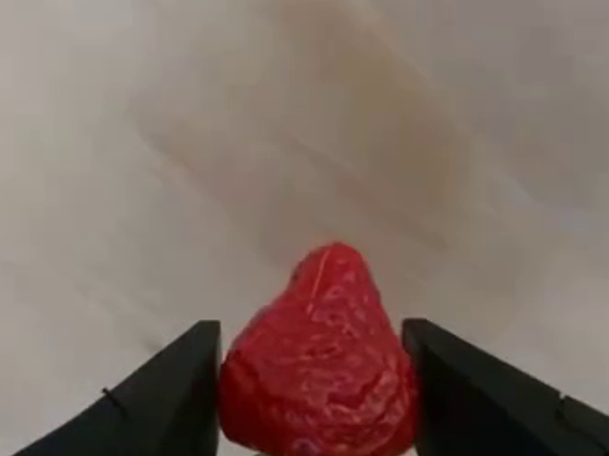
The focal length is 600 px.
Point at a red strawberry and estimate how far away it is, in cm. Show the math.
Position in the image: (317, 387)
Opposite edges: (229, 354), (405, 354)
Apparent size = 405 − 229 = 176 px
Physical size ≈ 2.6 cm
Depth = focal length × physical size ÷ apparent size = 600 × 2.6 ÷ 176 = 8.9 cm
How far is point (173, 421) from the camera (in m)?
0.068
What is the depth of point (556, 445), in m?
0.061
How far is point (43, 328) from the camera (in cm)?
14.4
